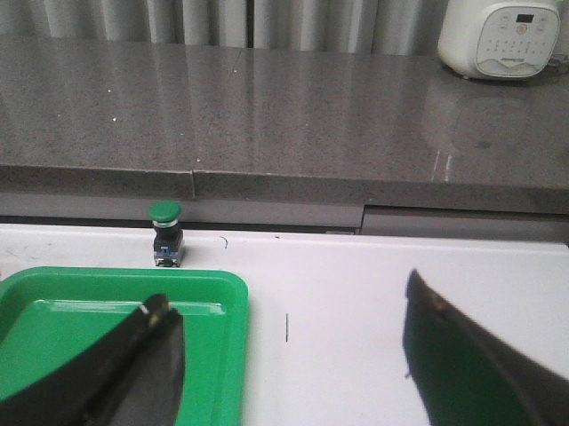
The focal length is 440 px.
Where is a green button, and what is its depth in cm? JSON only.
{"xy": [163, 212], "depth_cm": 50.8}
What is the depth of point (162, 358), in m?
0.101
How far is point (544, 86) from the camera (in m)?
0.913
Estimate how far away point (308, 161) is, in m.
0.587
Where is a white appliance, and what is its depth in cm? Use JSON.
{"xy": [492, 40], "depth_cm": 85.0}
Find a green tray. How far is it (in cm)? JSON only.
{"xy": [56, 310], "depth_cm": 47.2}
